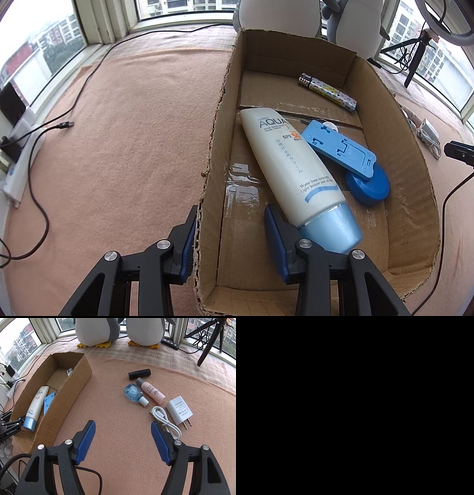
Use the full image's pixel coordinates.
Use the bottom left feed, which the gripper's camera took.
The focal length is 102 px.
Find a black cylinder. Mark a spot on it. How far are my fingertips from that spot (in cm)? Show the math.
Where the fingertips would meet: at (123, 423), depth ~ 12.9 cm
Black cylinder: at (139, 373), depth ~ 22.7 cm
Forward = object depth - fingertip depth = 22.7 - 12.9 = 9.8 cm
Right of the fingertips ~ 3.8 cm
Down from the fingertips ~ -8.5 cm
Straight-line distance = sqrt(forward**2 + right**2 + down**2) = sqrt(9.8**2 + 3.8**2 + (-8.5)**2) = 13.5 cm
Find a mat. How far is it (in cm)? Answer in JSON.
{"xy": [122, 446], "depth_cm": 16.5}
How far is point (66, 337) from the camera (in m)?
0.461
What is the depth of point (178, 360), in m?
0.258
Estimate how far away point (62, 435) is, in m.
0.183
